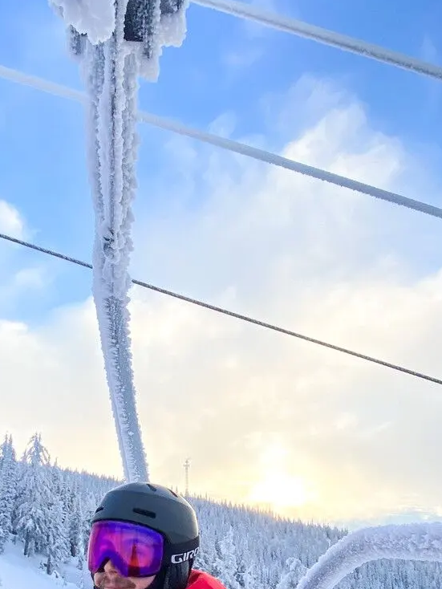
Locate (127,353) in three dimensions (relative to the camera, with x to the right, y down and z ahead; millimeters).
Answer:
(-267, 173, 1574)

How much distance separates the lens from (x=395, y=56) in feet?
6.40

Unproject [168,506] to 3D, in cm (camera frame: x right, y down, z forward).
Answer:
(-21, 85, 213)

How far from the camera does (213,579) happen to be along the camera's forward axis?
6.43 ft

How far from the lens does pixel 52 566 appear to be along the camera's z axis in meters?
49.1

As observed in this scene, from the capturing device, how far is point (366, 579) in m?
75.7

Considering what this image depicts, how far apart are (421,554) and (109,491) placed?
153cm

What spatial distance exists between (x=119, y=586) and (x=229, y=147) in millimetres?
1800

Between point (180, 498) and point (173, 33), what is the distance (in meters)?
1.73

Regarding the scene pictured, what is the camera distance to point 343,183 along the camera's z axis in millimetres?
2448

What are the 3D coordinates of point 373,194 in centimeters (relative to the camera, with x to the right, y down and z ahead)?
(57, -36, 241)

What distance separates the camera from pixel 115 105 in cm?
113

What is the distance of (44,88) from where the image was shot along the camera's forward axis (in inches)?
97.1

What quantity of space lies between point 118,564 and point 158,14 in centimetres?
178

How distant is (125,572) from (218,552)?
17.8 metres

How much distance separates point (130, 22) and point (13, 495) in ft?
200

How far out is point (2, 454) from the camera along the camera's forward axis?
58991mm

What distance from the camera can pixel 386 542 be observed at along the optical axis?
1.34 meters
